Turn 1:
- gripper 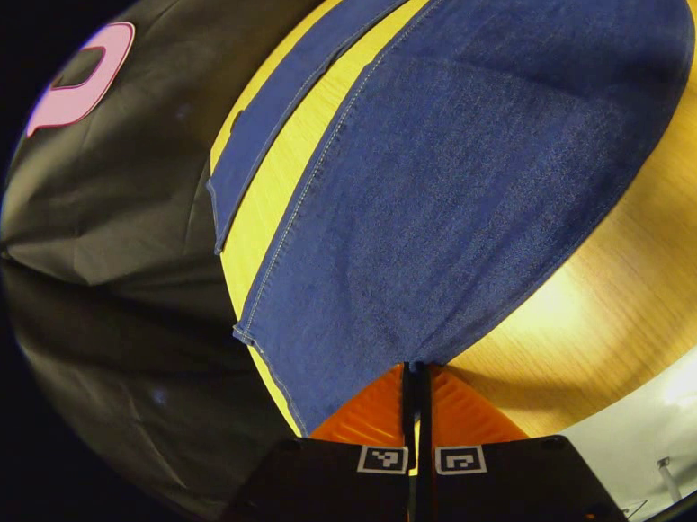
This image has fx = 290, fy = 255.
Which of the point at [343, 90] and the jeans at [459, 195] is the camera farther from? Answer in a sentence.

Of the point at [343, 90] and the jeans at [459, 195], the camera is farther from the point at [343, 90].

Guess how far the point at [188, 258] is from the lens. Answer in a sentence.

From where the picture was taken, the point at [188, 258] is about 0.71 meters away.

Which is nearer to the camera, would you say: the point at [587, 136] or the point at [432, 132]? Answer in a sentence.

Comparing how far the point at [587, 136] and the point at [432, 132] are from the camera, the nearer is the point at [587, 136].

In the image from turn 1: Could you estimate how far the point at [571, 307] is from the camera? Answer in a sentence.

From the look of it, the point at [571, 307] is 0.09 meters from the camera.

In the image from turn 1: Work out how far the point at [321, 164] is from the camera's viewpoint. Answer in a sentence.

Measured from the camera, the point at [321, 164] is 0.22 meters away.

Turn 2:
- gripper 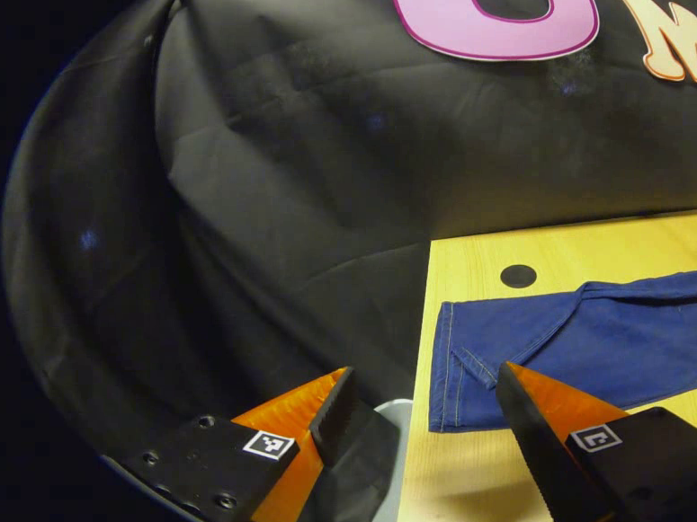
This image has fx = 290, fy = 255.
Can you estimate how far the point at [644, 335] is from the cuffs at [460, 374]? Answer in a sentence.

The distance separating the cuffs at [460, 374] and the point at [644, 335] is roughly 0.21 meters.

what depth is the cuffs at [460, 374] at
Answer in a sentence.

The range from the camera to the cuffs at [460, 374] is 0.26 meters.

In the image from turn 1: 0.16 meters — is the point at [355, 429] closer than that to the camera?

Yes.

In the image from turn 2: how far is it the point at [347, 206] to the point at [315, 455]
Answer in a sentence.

The distance separating the point at [347, 206] and the point at [315, 455] is roughly 0.41 meters.

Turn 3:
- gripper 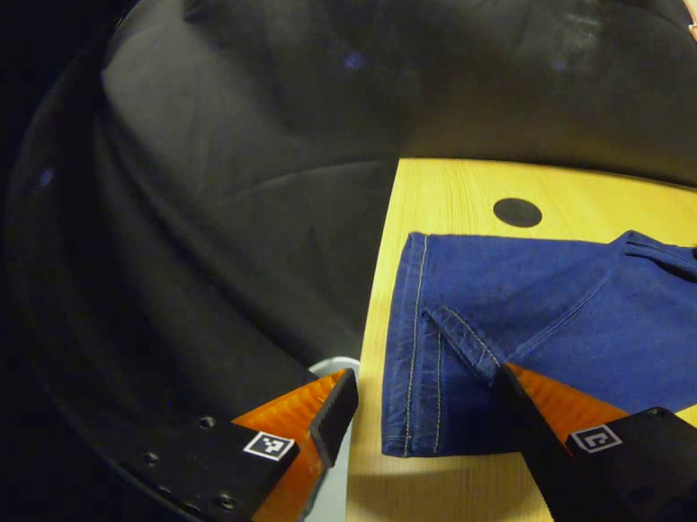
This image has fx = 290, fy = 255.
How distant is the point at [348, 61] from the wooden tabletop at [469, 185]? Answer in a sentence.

A straight line from the wooden tabletop at [469, 185] to the point at [348, 61] would be 0.21 meters long.

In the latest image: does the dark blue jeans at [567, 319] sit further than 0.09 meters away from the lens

Yes.

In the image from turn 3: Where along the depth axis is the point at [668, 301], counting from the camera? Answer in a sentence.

From where the picture was taken, the point at [668, 301] is about 0.11 meters away.

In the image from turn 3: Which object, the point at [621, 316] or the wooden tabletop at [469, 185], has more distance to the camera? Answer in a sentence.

Of the point at [621, 316] and the wooden tabletop at [469, 185], the one with the larger depth is the wooden tabletop at [469, 185].

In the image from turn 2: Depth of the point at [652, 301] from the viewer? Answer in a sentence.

The camera's distance to the point at [652, 301] comes out to 0.18 meters.

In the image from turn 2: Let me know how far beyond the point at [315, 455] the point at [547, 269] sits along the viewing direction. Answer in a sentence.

The depth offset of the point at [547, 269] relative to the point at [315, 455] is 0.25 meters.

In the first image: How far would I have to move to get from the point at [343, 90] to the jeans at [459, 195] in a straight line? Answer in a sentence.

A straight line from the point at [343, 90] to the jeans at [459, 195] would be 0.18 meters long.

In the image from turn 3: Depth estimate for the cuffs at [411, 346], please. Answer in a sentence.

Along the camera's viewing axis, the cuffs at [411, 346] are 0.16 meters out.

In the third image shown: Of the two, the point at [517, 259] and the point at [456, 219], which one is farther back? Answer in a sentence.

Looking at the point at [517, 259] and the point at [456, 219], the one further back is the point at [456, 219].

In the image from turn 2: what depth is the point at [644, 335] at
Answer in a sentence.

From where the picture was taken, the point at [644, 335] is about 0.17 meters away.

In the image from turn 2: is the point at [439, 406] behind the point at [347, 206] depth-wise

No.

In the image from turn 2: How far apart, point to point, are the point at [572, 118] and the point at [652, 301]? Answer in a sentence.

Taking depth into account, the point at [572, 118] and the point at [652, 301] are 0.30 meters apart.

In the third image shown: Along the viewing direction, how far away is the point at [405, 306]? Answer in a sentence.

The point at [405, 306] appears at a camera distance of 0.19 meters.

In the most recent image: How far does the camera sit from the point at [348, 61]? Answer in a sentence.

The camera sees the point at [348, 61] at a depth of 0.24 meters.

